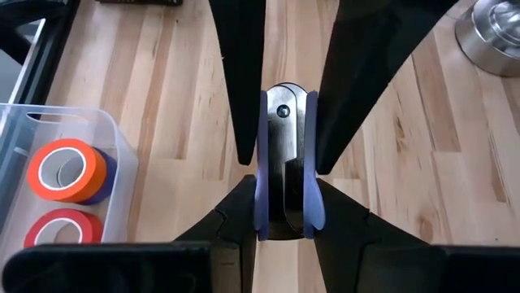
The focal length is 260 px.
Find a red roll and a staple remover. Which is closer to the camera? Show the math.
Red roll: at (58, 225), depth ≈ 26.5 cm
Staple remover: at (283, 163), depth ≈ 9.4 cm
Depths: 9.4 < 26.5
Answer: staple remover
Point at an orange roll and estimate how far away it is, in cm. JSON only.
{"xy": [70, 169], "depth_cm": 26.5}
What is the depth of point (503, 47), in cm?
37.9
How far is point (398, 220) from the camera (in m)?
0.32
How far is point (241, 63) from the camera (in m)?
0.07
